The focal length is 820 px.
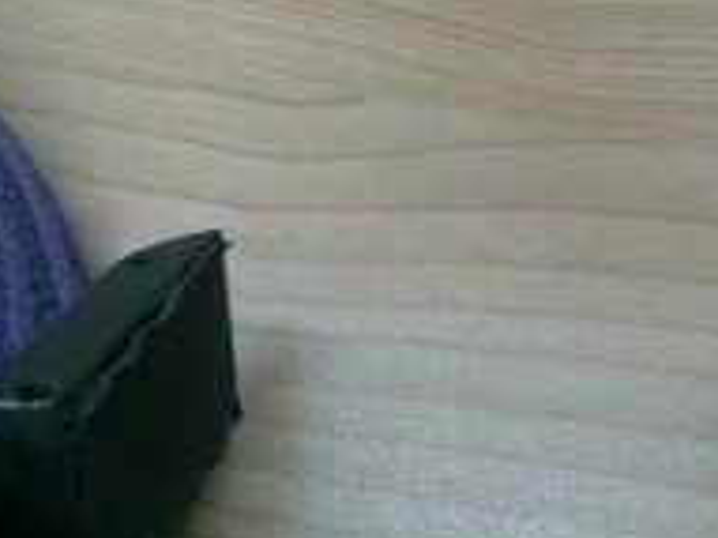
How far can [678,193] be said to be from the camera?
11.2 cm

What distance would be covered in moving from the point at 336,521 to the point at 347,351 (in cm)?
2.1

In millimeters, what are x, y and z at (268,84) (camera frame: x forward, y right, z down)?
(129, -14, -29)

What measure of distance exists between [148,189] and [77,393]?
62 millimetres

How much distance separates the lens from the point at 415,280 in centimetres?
11.1

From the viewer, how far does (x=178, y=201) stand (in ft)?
0.398

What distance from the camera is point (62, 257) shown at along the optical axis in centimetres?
11.2

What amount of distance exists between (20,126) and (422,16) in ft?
0.212

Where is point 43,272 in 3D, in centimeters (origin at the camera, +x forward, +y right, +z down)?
(10.9, -3.9, 0.0)

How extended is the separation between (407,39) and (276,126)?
26 millimetres

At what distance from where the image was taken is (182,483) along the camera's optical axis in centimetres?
8.1

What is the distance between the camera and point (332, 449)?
10.2 centimetres

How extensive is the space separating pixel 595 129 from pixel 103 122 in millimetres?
75

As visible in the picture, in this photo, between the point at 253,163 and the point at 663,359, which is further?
the point at 253,163

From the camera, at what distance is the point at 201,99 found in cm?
13.0

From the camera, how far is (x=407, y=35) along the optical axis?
0.131m

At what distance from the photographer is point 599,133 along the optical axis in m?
0.118

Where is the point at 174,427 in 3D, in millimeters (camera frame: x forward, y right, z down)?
(79, -17, 15)

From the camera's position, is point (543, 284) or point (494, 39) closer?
point (543, 284)
